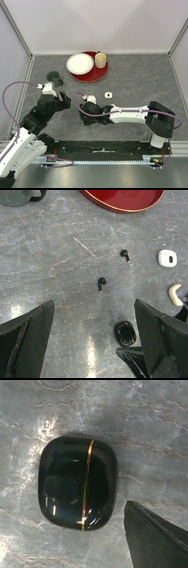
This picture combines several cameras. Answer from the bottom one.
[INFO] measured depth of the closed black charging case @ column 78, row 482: 16 centimeters
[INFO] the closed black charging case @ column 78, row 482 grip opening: 4 centimeters
